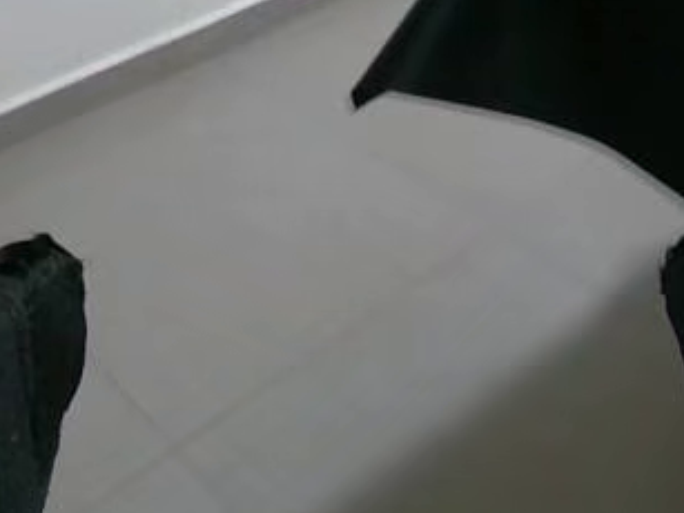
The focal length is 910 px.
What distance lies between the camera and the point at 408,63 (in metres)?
0.48

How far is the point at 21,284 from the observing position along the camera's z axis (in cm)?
8.7

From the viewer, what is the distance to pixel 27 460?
0.09 m

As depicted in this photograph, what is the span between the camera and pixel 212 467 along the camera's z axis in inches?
38.03

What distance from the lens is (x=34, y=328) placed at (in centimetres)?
8.7

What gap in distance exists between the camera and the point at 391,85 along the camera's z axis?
1.594 feet
